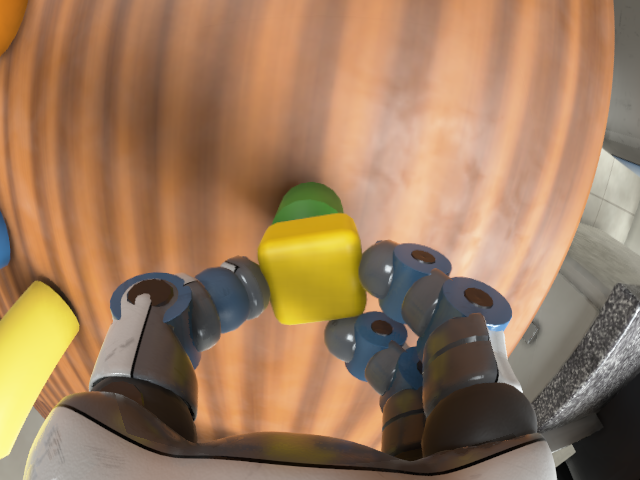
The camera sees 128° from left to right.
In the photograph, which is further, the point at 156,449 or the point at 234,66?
the point at 234,66

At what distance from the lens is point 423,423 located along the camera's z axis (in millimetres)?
65

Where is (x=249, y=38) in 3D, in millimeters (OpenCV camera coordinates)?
(-40, -115, 132)

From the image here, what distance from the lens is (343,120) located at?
153 mm

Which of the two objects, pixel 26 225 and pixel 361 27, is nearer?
pixel 361 27

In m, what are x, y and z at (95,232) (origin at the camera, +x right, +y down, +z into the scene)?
(-0.185, -0.006, 0.185)

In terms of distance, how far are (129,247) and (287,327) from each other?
0.467 feet

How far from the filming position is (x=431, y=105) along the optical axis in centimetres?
14.7

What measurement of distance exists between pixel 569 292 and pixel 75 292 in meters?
0.963

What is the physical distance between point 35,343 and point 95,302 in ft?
0.270

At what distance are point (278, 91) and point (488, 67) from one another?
131 mm

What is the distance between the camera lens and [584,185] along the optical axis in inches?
6.36

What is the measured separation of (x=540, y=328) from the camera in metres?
0.621

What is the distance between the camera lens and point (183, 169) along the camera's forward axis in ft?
0.543

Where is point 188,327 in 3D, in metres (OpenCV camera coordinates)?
(-0.038, 0.025, 0.074)

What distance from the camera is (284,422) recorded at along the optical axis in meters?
0.289

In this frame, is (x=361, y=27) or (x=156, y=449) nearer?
(x=156, y=449)

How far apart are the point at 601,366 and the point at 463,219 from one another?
1.733 ft

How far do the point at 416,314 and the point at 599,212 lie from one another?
6.382 ft

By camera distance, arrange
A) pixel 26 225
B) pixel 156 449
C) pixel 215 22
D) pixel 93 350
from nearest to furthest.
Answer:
pixel 156 449
pixel 215 22
pixel 26 225
pixel 93 350

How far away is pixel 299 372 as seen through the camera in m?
0.244

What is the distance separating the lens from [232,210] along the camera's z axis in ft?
0.583

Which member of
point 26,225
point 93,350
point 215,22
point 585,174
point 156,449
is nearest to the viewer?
point 156,449
